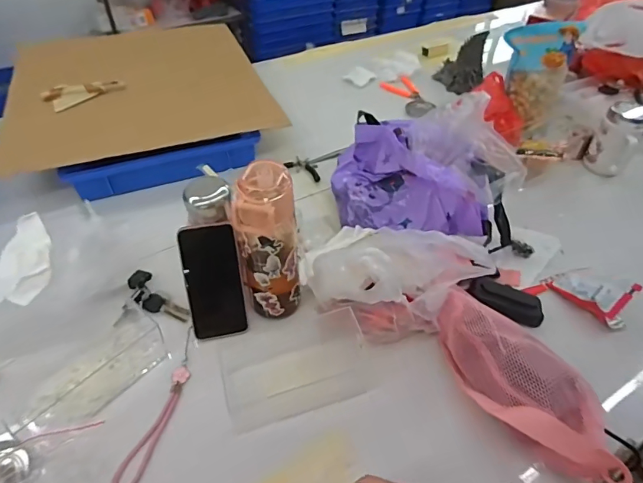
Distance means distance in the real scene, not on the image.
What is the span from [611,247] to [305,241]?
1.911 ft

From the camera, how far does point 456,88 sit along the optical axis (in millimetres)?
1110

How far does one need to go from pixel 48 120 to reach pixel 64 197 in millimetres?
338

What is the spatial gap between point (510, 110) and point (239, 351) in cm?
73.6

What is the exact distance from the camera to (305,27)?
8.467 ft

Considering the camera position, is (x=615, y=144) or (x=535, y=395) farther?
(x=615, y=144)

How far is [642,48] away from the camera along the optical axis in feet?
3.007

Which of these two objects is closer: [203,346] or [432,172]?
[203,346]

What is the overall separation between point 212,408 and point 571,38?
94.5cm

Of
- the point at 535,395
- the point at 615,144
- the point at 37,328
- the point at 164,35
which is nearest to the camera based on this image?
the point at 535,395

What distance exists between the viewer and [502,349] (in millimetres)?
551

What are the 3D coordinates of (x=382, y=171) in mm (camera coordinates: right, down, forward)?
(108, -124, 767)

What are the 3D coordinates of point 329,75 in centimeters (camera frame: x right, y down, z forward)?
(2.2, -45.1, 116.4)

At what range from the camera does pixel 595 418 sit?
0.522 m

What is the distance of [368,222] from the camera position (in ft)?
2.407

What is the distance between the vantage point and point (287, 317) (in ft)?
2.129

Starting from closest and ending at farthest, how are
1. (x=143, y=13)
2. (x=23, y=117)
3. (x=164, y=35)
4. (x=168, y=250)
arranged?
1. (x=168, y=250)
2. (x=23, y=117)
3. (x=164, y=35)
4. (x=143, y=13)

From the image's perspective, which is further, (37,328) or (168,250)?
(168,250)

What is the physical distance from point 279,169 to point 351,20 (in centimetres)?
249.5

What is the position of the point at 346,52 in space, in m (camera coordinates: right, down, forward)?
(0.073, -0.543, 1.231)

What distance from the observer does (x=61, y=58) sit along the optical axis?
1.022m

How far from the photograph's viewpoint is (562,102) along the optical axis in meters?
0.981

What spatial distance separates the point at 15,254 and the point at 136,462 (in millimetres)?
310
